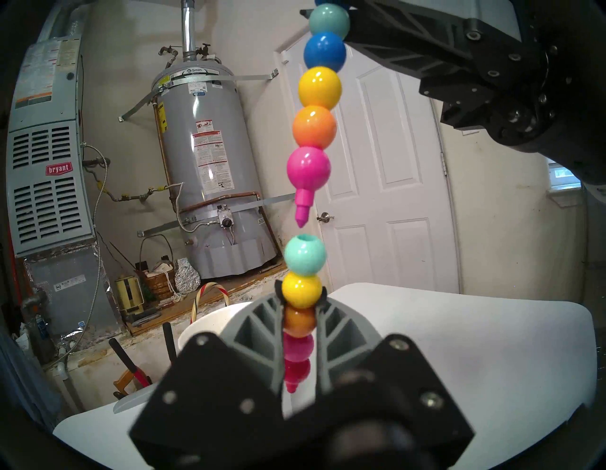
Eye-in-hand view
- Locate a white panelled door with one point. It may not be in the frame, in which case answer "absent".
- (386, 163)
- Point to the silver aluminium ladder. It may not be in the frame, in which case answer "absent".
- absent
